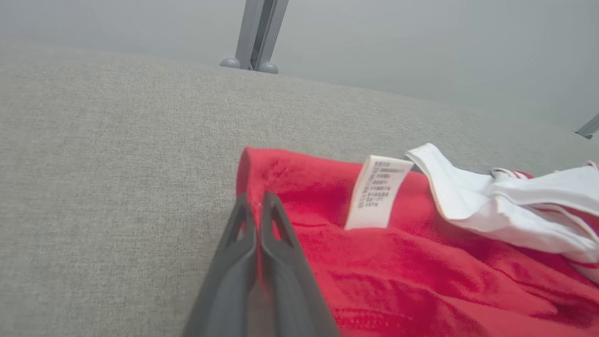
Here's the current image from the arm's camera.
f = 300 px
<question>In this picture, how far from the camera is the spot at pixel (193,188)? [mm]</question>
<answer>approximately 163mm</answer>
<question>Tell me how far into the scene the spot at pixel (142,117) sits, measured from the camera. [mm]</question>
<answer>approximately 193mm</answer>
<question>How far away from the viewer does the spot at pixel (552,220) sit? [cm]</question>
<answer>approximately 16.6cm</answer>
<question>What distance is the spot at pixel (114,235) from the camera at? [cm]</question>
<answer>approximately 13.0cm</answer>
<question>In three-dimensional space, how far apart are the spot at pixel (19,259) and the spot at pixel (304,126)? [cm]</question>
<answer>approximately 19.3cm</answer>
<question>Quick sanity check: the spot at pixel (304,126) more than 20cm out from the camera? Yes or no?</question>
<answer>yes</answer>
